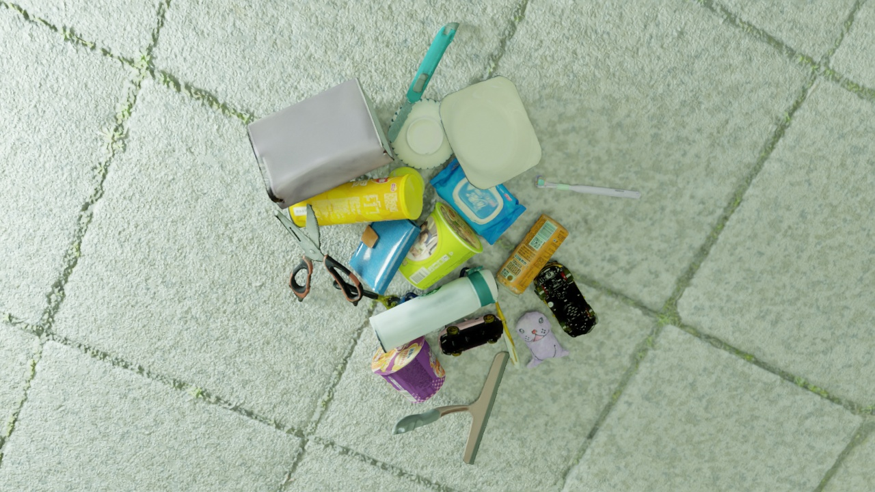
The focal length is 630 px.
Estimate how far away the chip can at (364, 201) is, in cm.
100.5
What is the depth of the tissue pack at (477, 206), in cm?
106.2
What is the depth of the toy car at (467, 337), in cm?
112.5
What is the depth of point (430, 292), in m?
1.123
